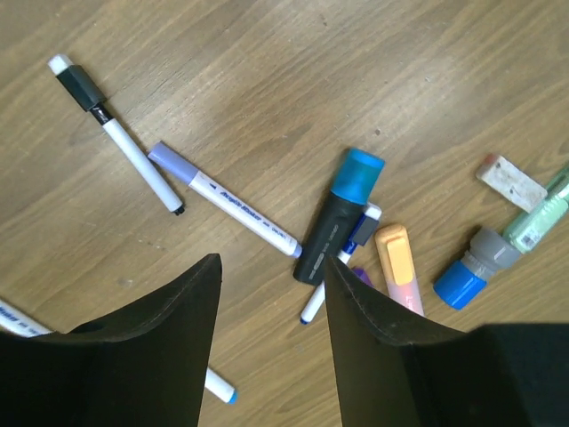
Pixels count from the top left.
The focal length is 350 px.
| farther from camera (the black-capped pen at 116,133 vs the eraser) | the eraser |
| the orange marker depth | 264mm |
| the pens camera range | 246mm |
